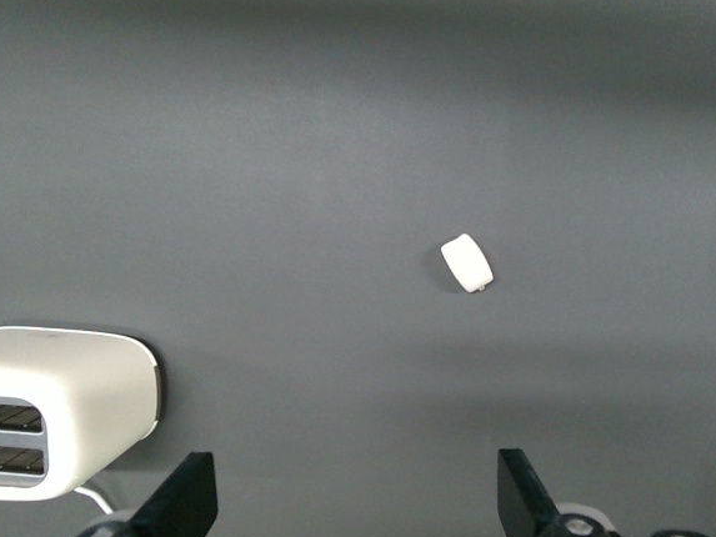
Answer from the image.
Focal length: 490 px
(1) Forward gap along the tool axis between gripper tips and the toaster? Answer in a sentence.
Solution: The remaining forward travel before the fingers are even with the toaster is 10.1 inches.
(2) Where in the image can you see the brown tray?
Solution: The camera can't see the brown tray from here.
